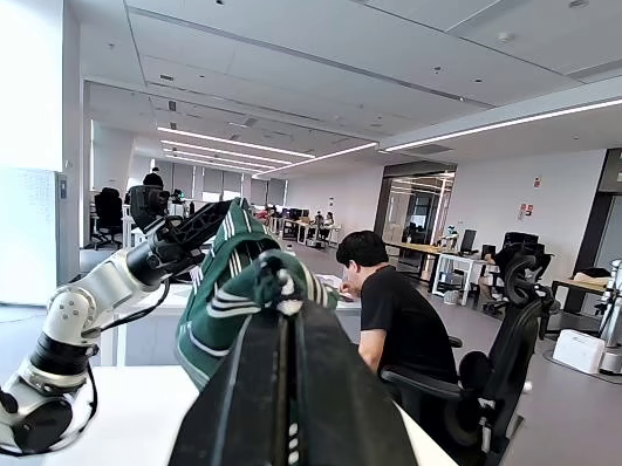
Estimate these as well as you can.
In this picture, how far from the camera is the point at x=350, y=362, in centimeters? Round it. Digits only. 7
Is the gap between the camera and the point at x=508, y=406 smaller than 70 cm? no
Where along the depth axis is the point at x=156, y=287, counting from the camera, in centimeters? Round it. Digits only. 41
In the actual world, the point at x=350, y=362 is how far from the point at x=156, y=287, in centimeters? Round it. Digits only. 39
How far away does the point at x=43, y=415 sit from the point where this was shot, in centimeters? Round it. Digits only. 36
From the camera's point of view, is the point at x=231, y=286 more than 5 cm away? yes
